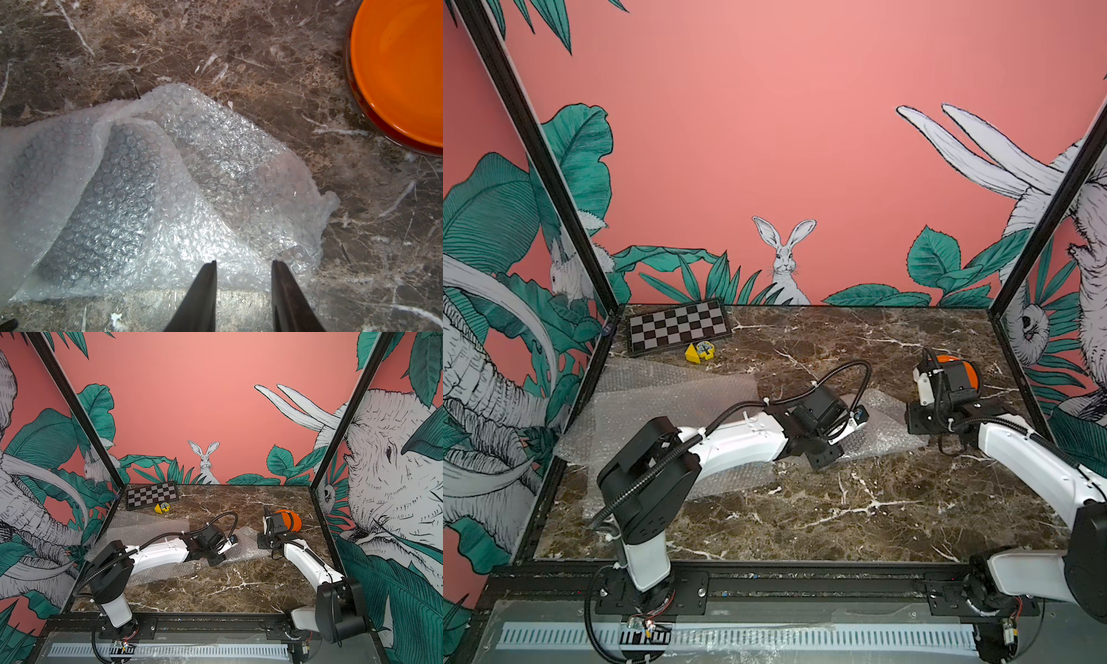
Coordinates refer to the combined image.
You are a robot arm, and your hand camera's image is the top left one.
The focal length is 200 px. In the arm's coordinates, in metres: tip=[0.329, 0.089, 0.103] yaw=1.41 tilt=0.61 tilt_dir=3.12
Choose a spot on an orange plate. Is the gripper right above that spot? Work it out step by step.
Orange plate: at (437, 64)
Going straight down, the gripper lands at: (250, 235)
Error right in the picture ≈ 0.157 m
Error up in the picture ≈ 0.138 m
Picture right, in the arm's axes = (cos(yaw), sin(yaw)) = (cos(1.41), sin(1.41)) = (0.160, 0.987)
Picture up, in the arm's axes = (-sin(yaw), cos(yaw)) = (-0.987, 0.160)
Move = error right × picture right + error up × picture up = 0.157 × (0.160, 0.987) + 0.138 × (-0.987, 0.160) = (-0.111, 0.177) m
Goal = tip + move = (0.329, 0.089) + (-0.111, 0.177) = (0.218, 0.266) m
Distance to move = √((-0.111)² + 0.177²) = 0.209 m
Lined up (within 0.02 m)? 0.209 ≥ 0.02, so no
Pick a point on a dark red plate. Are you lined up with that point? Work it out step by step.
Dark red plate: at (374, 122)
Going straight down, the gripper lands at: (250, 235)
Error right in the picture ≈ 0.101 m
Error up in the picture ≈ 0.090 m
Picture right, in the arm's axes = (cos(yaw), sin(yaw)) = (cos(1.41), sin(1.41)) = (0.160, 0.987)
Picture up, in the arm's axes = (-sin(yaw), cos(yaw)) = (-0.987, 0.160)
Move = error right × picture right + error up × picture up = 0.101 × (0.160, 0.987) + 0.090 × (-0.987, 0.160) = (-0.073, 0.114) m
Goal = tip + move = (0.329, 0.089) + (-0.073, 0.114) = (0.256, 0.203) m
Distance to move = √((-0.073)² + 0.114²) = 0.135 m
Lined up (within 0.02 m)? 0.135 ≥ 0.02, so no
